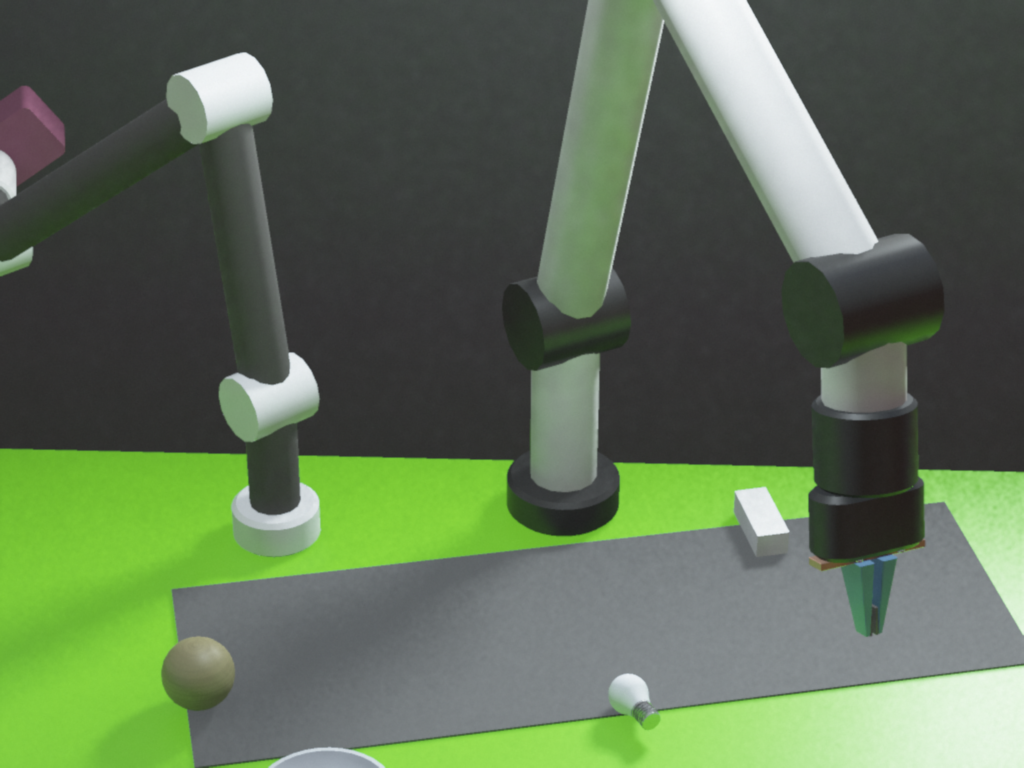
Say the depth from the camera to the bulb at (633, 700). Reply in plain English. 1.89 m, roughly.
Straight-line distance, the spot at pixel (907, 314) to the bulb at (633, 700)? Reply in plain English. Best guess: 0.42 m.
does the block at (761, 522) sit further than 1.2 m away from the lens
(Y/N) Y.
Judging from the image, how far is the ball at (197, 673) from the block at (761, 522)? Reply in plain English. Close to 0.51 m.
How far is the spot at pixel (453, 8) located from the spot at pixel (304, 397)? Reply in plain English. I'd say 0.45 m.
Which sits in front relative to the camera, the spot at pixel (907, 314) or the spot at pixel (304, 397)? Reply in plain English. That would be the spot at pixel (907, 314).
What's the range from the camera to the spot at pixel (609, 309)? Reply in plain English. 2.02 m, roughly.
